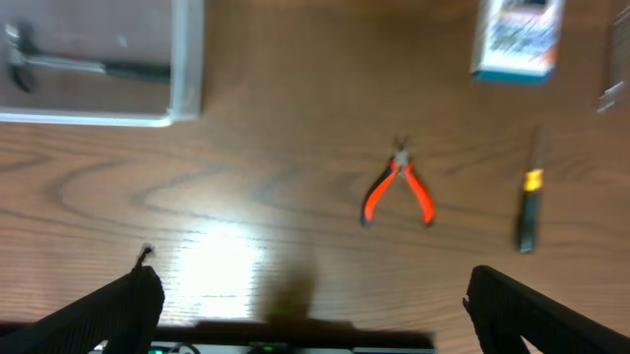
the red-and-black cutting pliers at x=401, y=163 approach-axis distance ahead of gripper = 26.9 centimetres
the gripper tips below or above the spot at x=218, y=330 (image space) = Above
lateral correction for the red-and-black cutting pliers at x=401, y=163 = Right
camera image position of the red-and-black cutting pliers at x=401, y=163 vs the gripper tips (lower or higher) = Higher
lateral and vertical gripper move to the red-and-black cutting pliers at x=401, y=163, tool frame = Right by 10.1 centimetres / down by 6.9 centimetres
